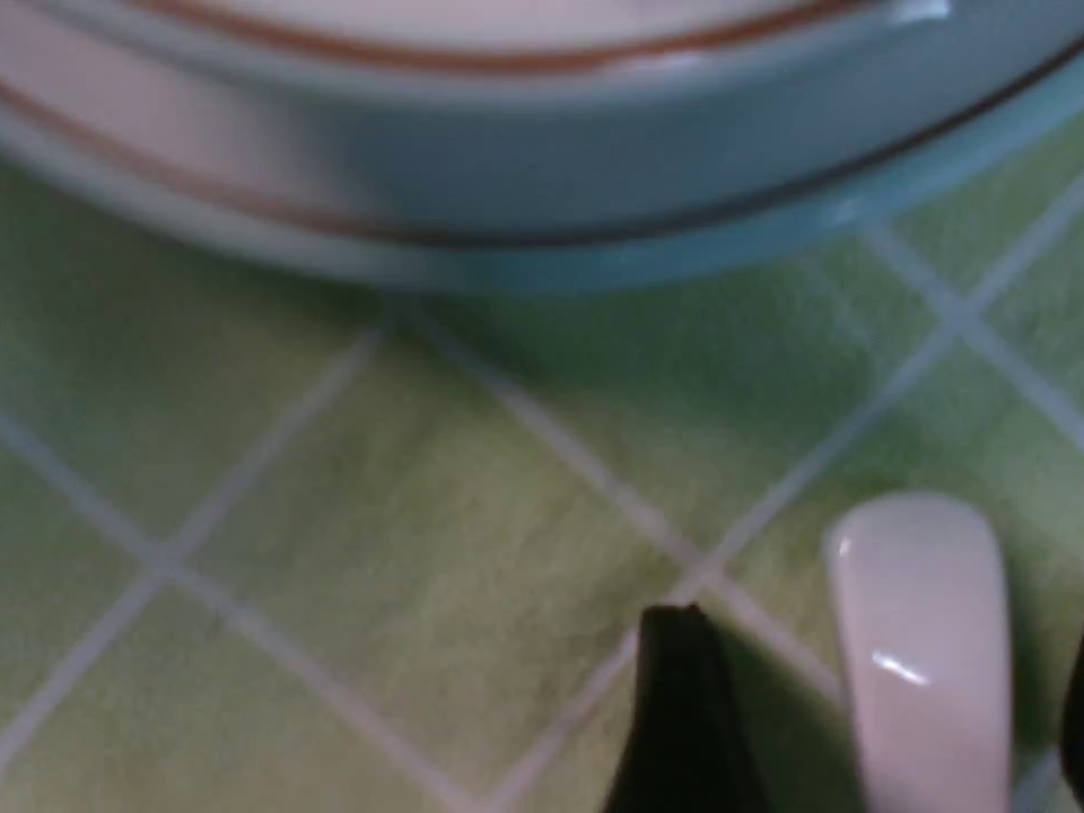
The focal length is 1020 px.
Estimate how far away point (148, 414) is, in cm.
11.2
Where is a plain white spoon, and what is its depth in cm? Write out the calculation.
Pixel: (915, 562)
Opposite edges: (846, 667), (1009, 645)
Size in the image = √((1009 - 846)² + (667 - 645)²) = 164 px
Physical size ≈ 1.7 cm
Depth = focal length × physical size / size in the image = 1020 × 1.7 / 164 = 10.6 cm
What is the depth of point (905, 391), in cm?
11.4
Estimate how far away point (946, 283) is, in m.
0.11
